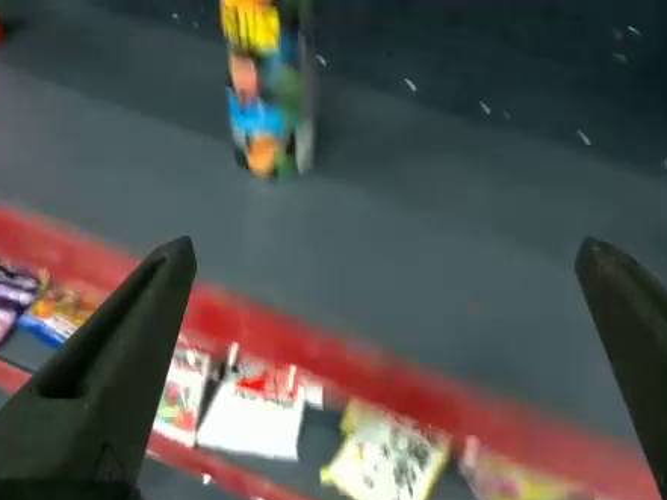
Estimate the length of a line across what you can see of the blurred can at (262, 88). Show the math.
Physical size ≈ 6.0 cm
Edges: (228, 91), (315, 85)
Apparent size = √((315 - 228)² + (91 - 85)²) = 87 px
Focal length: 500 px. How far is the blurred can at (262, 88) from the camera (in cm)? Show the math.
Distance from the camera = focal length × physical size / apparent size = 500 × 6.0 / 87 = 34.5 cm
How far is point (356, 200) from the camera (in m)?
0.400
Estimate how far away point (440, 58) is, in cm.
47.4
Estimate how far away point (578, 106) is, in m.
0.457
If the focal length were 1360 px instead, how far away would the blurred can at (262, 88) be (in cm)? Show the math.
Distance from the camera = focal length × physical size / apparent size = 1360 × 6.0 / 87 = 93.8 cm
